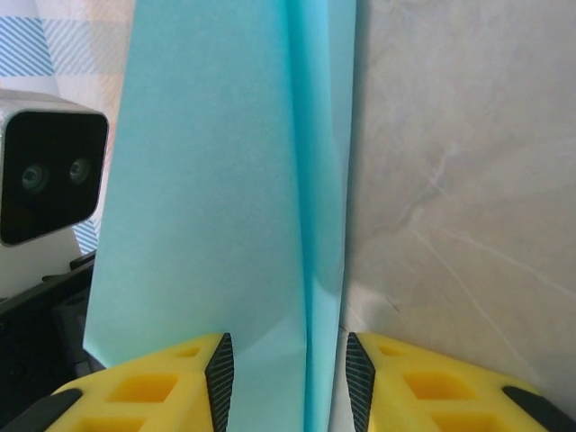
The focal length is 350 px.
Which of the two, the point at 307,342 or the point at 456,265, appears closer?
the point at 456,265

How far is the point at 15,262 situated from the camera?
11.9 cm

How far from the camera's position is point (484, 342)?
0.224 ft

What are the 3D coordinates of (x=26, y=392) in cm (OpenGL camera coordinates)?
(-7.9, -5.4, -10.8)

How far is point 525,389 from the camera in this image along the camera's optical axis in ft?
0.21

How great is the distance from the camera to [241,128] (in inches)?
3.31

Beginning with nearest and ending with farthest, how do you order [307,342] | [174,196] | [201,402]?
1. [201,402]
2. [174,196]
3. [307,342]

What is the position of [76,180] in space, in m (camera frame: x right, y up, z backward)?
(-0.072, 0.013, -0.121)

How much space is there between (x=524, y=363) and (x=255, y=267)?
0.199 feet

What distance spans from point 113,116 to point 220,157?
0.805ft

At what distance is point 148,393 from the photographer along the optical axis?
0.07 metres

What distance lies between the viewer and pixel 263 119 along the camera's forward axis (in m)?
0.08

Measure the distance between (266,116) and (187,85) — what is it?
0.064 feet

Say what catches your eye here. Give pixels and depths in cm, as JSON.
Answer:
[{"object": "long strip", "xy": [216, 198], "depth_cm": 8.7}]

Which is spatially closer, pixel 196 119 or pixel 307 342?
pixel 196 119

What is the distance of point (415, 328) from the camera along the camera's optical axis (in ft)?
0.27

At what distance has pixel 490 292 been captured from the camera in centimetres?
6.5

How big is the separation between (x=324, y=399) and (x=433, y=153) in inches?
3.34
